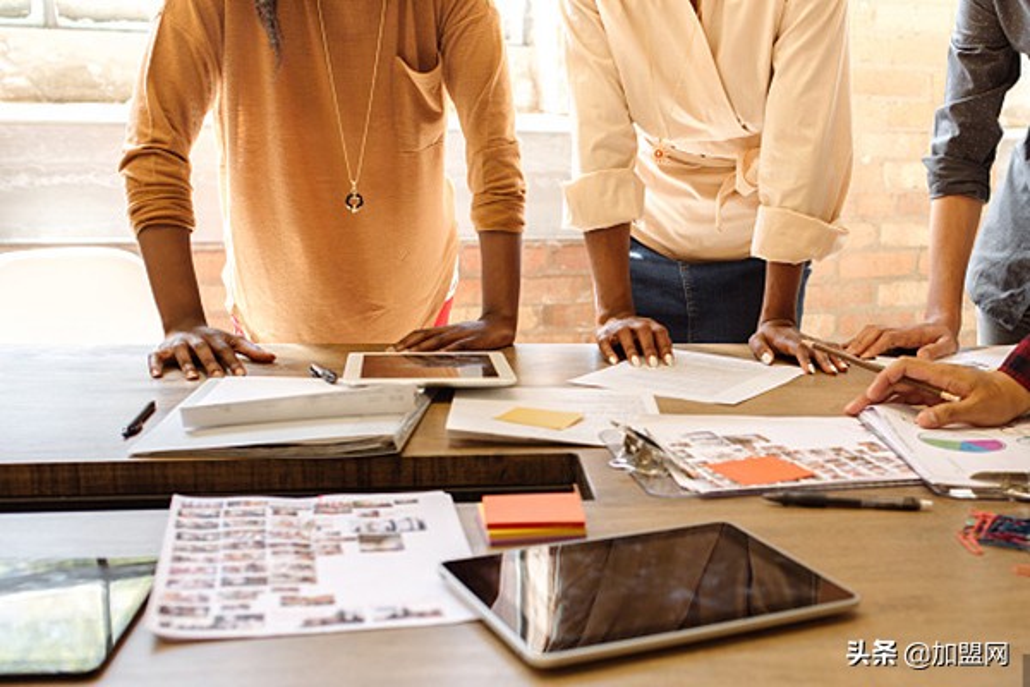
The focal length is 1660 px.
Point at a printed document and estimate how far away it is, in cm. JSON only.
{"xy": [304, 564], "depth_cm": 104.1}
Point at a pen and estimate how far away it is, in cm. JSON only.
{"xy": [848, 500], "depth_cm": 116.2}
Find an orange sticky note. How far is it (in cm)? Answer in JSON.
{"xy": [761, 471], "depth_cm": 122.6}
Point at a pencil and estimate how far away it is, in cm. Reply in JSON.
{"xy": [876, 368], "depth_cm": 159.7}
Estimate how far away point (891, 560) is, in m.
1.070
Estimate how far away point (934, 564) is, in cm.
106.7
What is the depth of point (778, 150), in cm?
173.2
